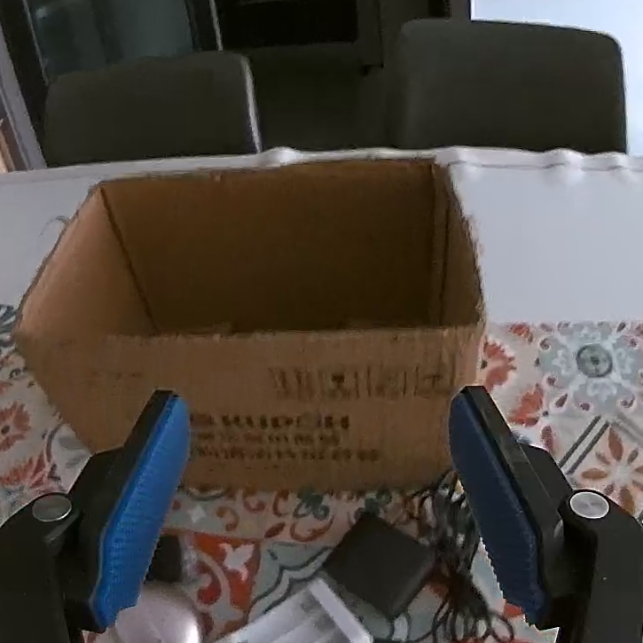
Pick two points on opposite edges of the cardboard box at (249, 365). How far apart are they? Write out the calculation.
Actual size ~ 19.7 cm
Edge pixels: (249, 169), (249, 486)
Size in the image = 486 - 169 = 317 px
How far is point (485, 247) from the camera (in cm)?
49.6
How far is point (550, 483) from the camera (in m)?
0.076
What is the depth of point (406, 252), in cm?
37.1
